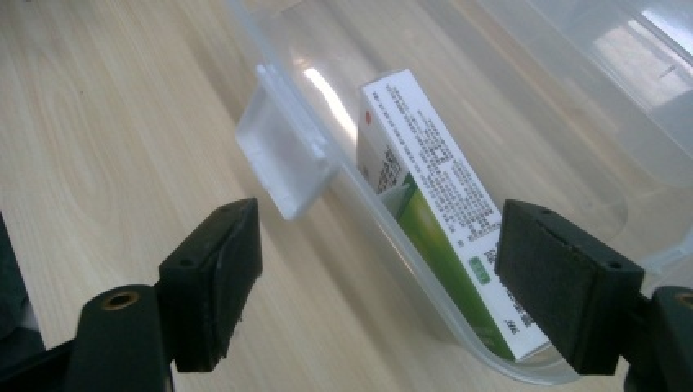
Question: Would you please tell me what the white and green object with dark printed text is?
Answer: A small product box.

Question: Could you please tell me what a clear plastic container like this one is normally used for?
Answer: It is normally used for storing and organising items.

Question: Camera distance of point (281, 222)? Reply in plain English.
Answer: Roughly 26 centimetres.

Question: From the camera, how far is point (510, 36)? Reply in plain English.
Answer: 31 centimetres, roughly.

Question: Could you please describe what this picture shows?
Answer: A black two-fingered gripper is positioned over a clear plastic container holding a small white and green box, on a light wood-grain surface.

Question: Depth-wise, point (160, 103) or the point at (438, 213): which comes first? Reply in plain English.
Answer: Pretty sure it's the point at (438, 213).

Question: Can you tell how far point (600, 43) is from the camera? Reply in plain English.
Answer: Approximately 31 centimetres.

